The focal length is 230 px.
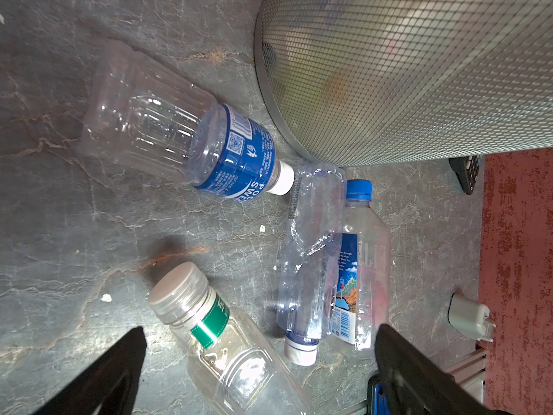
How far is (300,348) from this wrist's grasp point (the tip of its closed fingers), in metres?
0.152

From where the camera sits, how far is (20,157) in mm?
137

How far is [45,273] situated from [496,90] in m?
0.291

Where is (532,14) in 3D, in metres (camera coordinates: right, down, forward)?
(0.109, -0.078, 0.108)

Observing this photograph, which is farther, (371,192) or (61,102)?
(371,192)

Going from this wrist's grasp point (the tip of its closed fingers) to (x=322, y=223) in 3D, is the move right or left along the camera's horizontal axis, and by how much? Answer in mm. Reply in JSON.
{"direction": "right", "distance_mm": 51}

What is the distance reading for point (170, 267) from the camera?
191 millimetres

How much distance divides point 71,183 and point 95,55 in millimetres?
89

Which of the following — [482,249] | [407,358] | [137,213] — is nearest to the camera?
[407,358]

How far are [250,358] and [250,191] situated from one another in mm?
116

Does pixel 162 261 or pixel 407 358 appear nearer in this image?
pixel 407 358

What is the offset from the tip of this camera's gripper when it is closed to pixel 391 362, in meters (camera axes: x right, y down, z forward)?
(0.048, 0.003, -0.007)

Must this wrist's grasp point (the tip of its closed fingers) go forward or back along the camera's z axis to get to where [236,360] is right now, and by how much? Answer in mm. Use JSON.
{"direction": "forward", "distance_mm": 71}

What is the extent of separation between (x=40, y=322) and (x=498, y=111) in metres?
0.308

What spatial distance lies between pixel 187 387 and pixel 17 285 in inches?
5.83

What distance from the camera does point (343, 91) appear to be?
0.618 ft

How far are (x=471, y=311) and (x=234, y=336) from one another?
52.3 cm

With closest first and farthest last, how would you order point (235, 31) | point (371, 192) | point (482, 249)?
point (235, 31)
point (371, 192)
point (482, 249)

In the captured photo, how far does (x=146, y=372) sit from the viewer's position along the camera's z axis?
18.0 centimetres

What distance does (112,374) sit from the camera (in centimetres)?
7.1

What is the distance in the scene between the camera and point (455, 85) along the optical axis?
144 mm

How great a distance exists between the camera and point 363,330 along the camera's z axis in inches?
9.68

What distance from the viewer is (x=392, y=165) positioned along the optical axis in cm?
38.6

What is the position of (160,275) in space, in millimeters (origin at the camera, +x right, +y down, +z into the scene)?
(-96, 52, 186)

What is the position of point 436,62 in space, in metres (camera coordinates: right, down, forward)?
(0.092, -0.079, 0.141)

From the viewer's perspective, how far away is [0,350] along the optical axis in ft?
0.434
